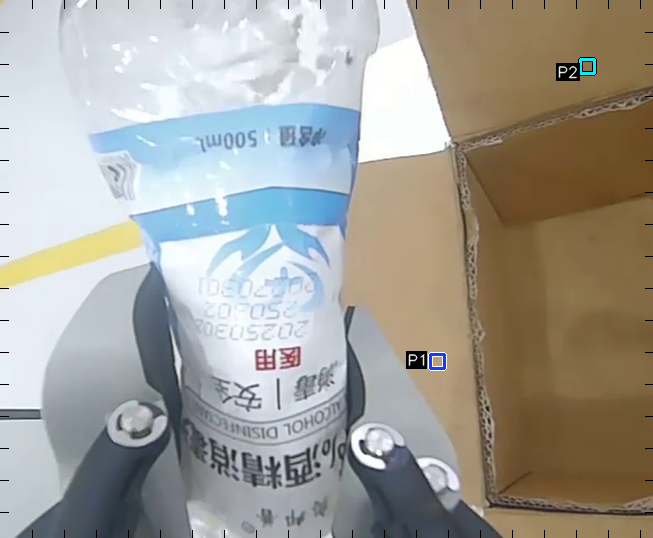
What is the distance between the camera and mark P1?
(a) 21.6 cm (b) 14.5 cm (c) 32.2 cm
c
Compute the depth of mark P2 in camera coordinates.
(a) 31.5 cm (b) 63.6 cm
a
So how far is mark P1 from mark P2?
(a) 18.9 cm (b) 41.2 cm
a
